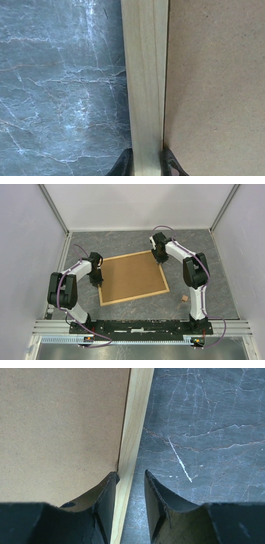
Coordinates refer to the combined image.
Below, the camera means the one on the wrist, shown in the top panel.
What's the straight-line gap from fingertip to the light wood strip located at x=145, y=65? approx. 2.2in
